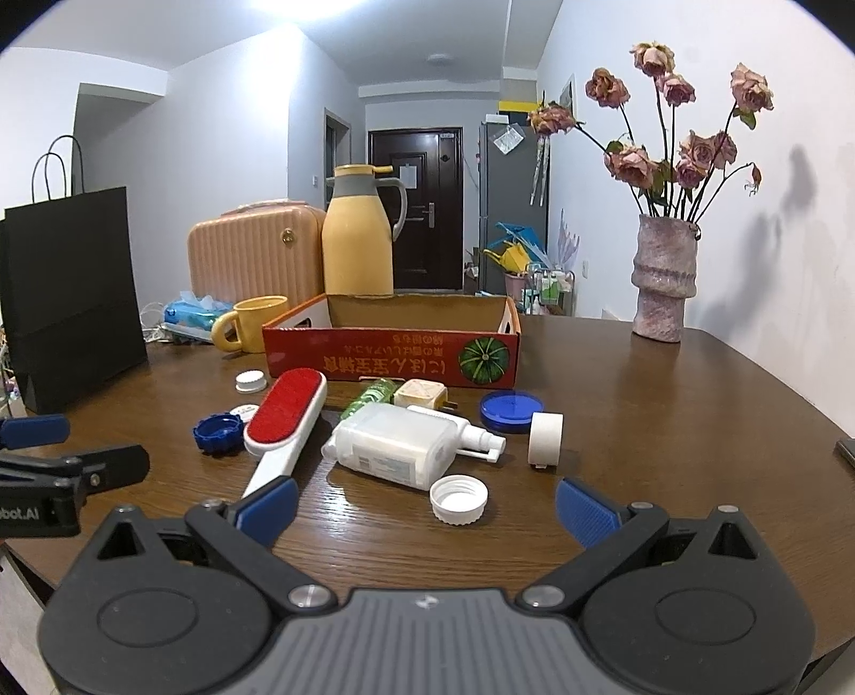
### From where this photo was taken, how far away is the blue lid at (x=506, y=411) (centimetres)? Roughly is fine.
Roughly 39 centimeters.

### how long the white plastic bottle at (x=390, y=442) in real life
Report lengths in centimetres. Roughly is fine.
Roughly 10 centimeters.

